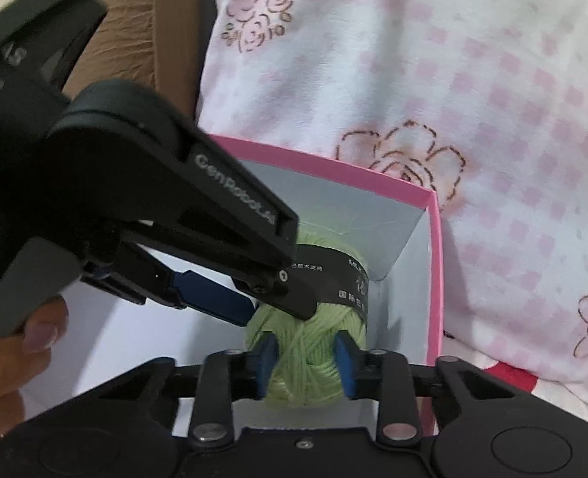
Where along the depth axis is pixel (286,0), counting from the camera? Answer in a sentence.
Measured from the camera, pixel (286,0) is 0.185 m away.
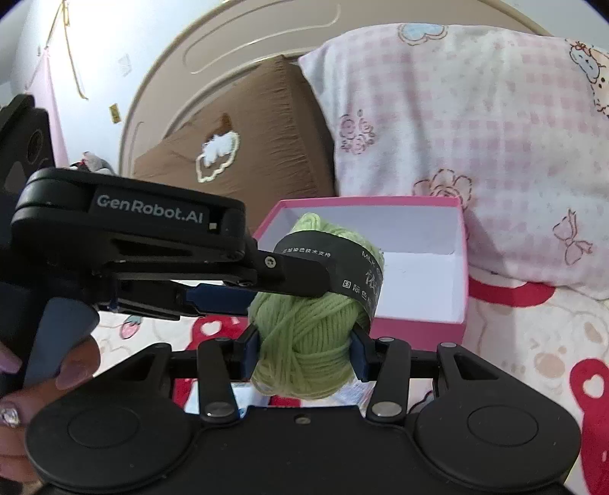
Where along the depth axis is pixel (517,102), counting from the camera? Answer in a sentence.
Measured from the camera, pixel (517,102) is 0.247 m away.
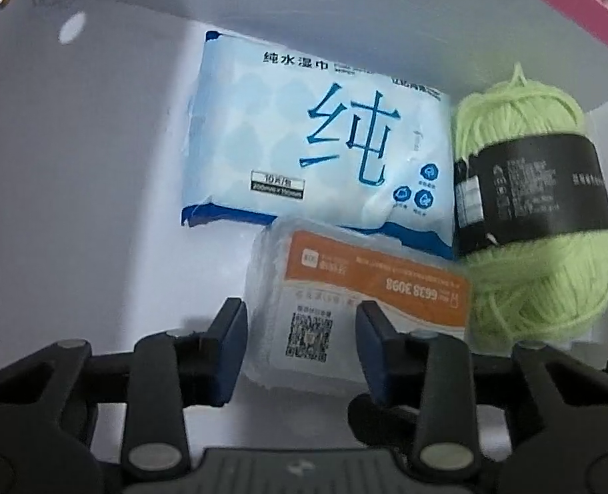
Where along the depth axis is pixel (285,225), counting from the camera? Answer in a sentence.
Measured from the camera, pixel (285,225) is 0.171 m away.
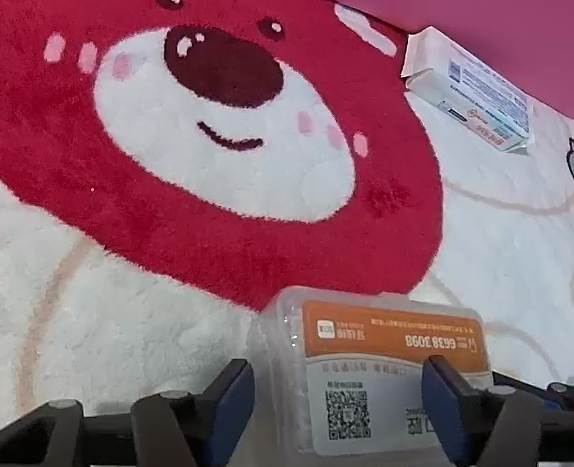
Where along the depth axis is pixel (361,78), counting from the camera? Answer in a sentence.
Measured from the camera, pixel (361,78) is 0.246 m away.
